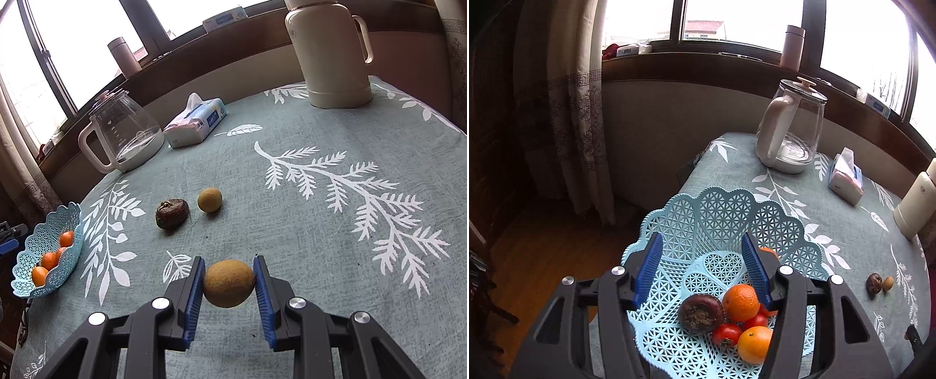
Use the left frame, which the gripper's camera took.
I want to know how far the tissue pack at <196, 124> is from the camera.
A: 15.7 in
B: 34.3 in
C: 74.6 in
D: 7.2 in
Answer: A
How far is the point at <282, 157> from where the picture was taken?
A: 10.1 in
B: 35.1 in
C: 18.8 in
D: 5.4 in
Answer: A
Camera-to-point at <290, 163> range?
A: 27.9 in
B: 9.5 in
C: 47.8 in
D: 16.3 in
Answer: B
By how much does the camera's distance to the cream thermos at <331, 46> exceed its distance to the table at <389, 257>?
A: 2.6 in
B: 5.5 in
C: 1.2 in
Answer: B
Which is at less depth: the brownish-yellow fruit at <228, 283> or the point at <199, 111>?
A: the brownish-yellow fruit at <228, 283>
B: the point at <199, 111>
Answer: A
